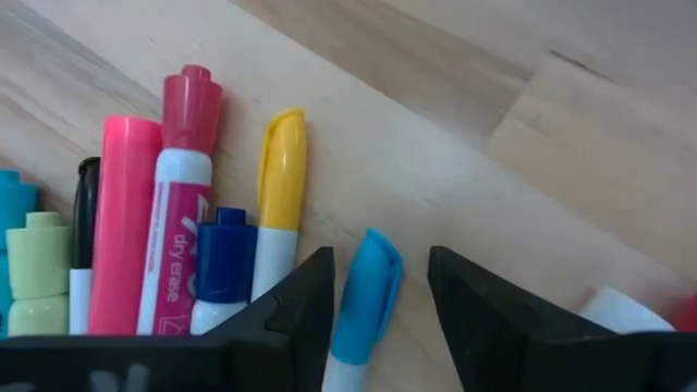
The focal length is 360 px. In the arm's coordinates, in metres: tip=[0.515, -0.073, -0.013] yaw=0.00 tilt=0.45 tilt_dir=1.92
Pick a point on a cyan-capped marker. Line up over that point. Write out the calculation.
Cyan-capped marker: at (365, 289)
Going straight down, the gripper lands at: (384, 257)
Gap right in the image ~ -0.005 m
Gap up in the image ~ -0.009 m
Image right, in the arm's axes = (cos(yaw), sin(yaw)) = (cos(0.00), sin(0.00)) = (1.000, 0.000)
Image up, in the arm's axes = (-sin(yaw), cos(yaw)) = (0.000, 1.000)
Move = gap right * image right + gap up * image up = -0.005 * (1.000, 0.000) + (-0.009) * (0.000, 1.000) = (-0.005, -0.009) m
Target = tip + move = (0.515, -0.073) + (-0.005, -0.009) = (0.510, -0.082) m
Length of the move = sqrt((-0.005)**2 + (-0.009)**2) = 0.010 m
Lined up already (within 0.02 m)? 0.010 < 0.02, so yes
